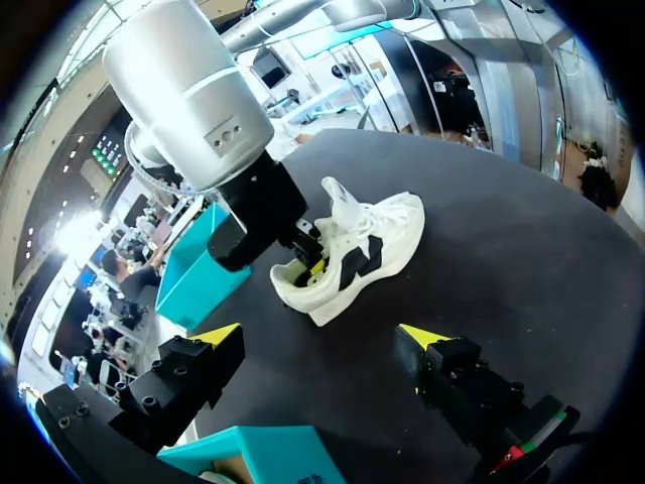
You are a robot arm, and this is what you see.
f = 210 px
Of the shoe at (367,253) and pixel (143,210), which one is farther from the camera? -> pixel (143,210)
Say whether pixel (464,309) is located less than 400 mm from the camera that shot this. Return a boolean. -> true
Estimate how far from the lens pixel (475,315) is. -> 22.1 cm
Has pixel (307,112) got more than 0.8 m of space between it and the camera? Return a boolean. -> true
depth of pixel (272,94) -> 487.2 cm
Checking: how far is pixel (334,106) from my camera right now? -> 427.3 cm
